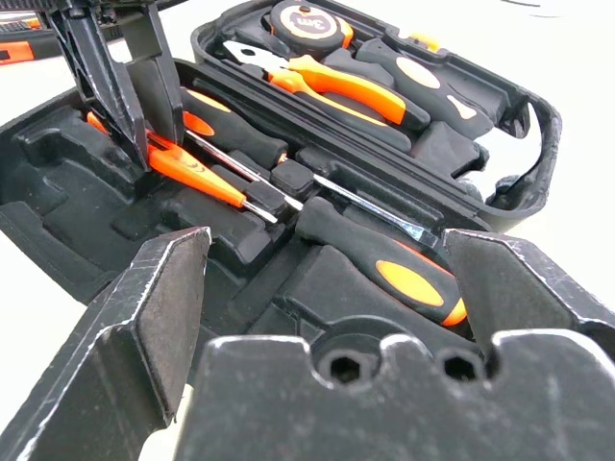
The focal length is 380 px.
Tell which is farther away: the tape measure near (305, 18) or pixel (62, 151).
the tape measure near (305, 18)
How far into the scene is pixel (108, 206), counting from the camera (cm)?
Around 19.2 centimeters.
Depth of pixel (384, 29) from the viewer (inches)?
About 11.9 inches from the camera.
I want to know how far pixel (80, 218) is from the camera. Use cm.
Approximately 18.5 centimeters.
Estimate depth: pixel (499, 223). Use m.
Approximately 0.200 meters.
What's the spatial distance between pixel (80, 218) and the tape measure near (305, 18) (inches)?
It comes to 8.7 inches.
